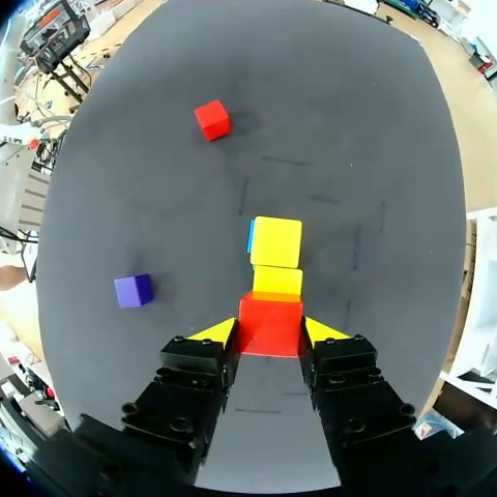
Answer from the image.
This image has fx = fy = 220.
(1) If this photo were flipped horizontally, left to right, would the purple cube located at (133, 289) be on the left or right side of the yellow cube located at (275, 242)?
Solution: right
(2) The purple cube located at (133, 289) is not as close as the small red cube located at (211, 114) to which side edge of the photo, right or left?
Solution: right
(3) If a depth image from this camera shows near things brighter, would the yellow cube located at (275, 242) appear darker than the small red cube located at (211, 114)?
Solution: no
